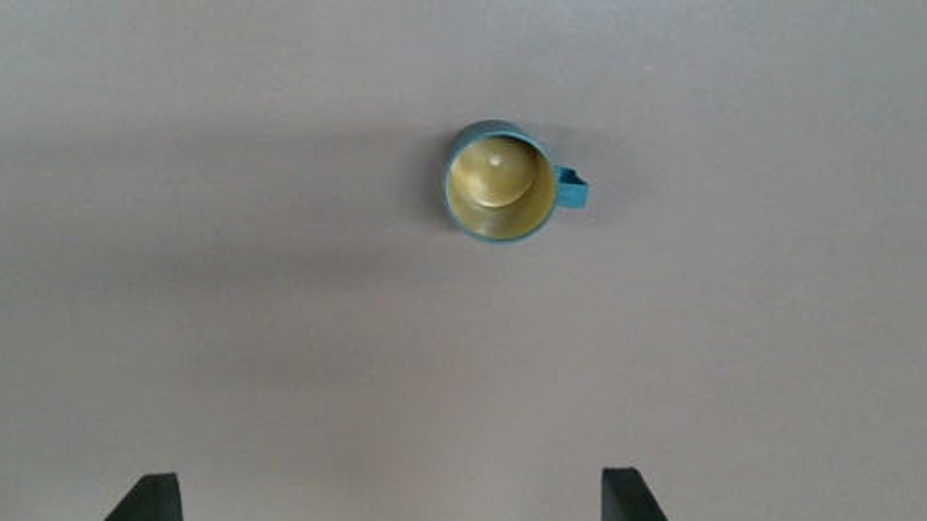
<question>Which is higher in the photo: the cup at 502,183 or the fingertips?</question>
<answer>The cup at 502,183 is higher in the photo.</answer>
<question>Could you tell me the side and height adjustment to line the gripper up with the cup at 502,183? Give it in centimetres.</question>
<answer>Just 6.8 cm to the right and 4.3 cm up.</answer>
